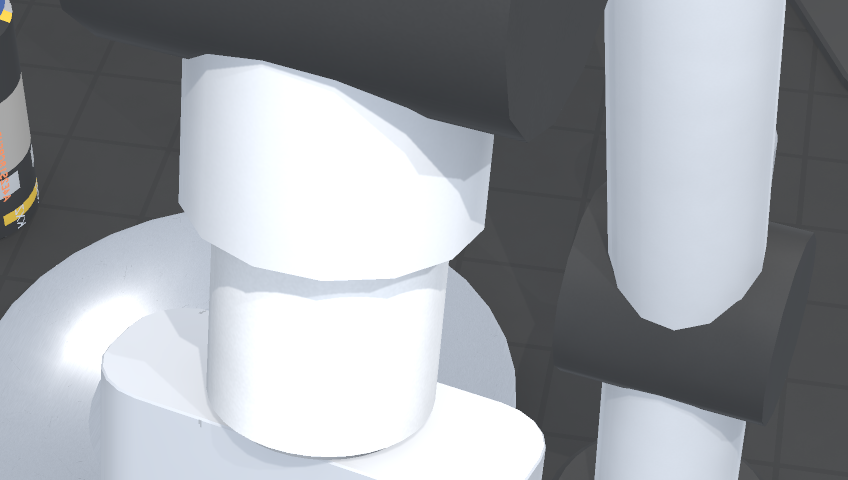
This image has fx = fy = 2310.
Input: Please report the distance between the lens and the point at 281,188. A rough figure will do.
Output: 43 cm, roughly.
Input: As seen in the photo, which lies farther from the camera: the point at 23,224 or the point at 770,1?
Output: The more distant is the point at 23,224.
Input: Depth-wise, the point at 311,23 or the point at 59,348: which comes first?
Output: The point at 311,23 is in front.
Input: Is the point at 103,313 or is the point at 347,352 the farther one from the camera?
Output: The point at 103,313 lies farther out.
